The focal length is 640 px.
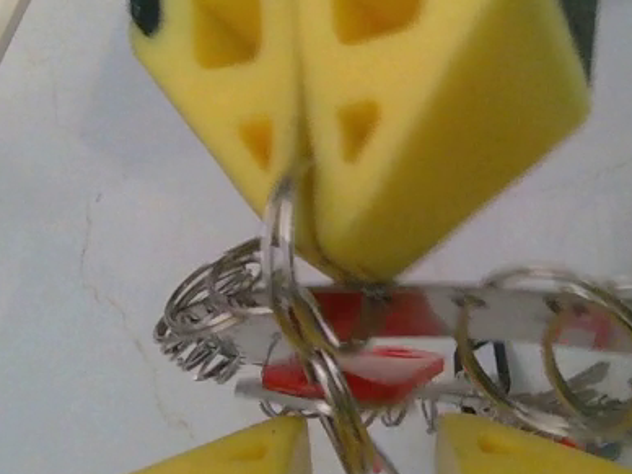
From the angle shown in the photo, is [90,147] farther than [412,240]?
Yes

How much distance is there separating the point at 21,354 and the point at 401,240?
40.7cm

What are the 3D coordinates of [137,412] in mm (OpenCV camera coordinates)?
(-93, 93, 349)

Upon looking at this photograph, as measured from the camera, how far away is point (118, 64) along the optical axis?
1.720ft

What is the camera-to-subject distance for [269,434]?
0.086 meters

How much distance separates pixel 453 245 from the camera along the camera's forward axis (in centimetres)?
29.2

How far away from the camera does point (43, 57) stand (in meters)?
0.600

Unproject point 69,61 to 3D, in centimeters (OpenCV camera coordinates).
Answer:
(-21.6, -15.5, 57.1)

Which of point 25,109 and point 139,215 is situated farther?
point 25,109

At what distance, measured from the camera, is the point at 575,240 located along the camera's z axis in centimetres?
26.2

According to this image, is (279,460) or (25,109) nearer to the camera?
(279,460)

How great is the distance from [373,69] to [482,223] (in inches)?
9.25

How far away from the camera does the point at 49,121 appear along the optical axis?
0.541 m

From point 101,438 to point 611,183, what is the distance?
11.32 inches

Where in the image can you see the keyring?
(313, 334)

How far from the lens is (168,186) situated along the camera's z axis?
16.56 inches

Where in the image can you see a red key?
(352,373)

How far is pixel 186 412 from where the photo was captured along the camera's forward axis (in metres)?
0.331
